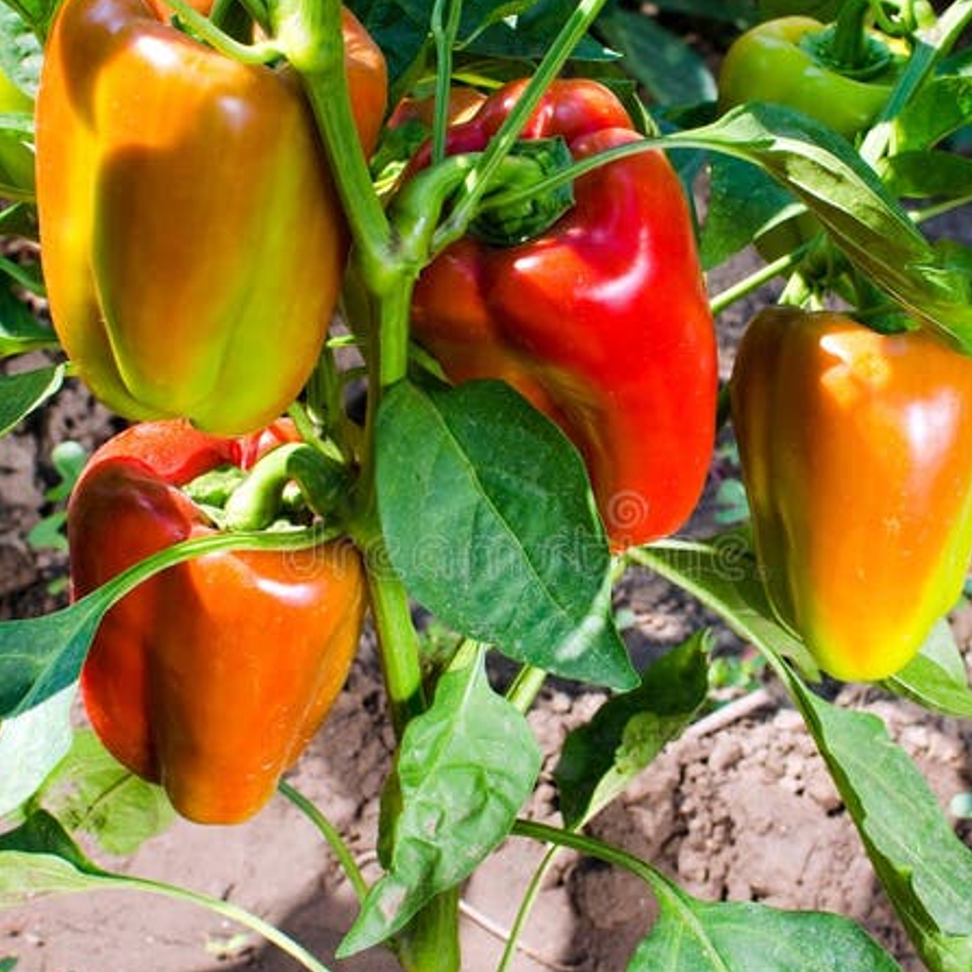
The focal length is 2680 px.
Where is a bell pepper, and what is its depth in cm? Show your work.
Location: (592, 312)
Edge pixels: (518, 81), (662, 533)
Apparent size = √((662 - 518)² + (533 - 81)²) = 474 px
Physical size ≈ 9.7 cm
Distance from the camera = focal length · physical size / apparent size = 2680 · 9.7 / 474 = 54.8 cm
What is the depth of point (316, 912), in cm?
84.7
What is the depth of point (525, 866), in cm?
86.5
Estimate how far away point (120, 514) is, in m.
0.585
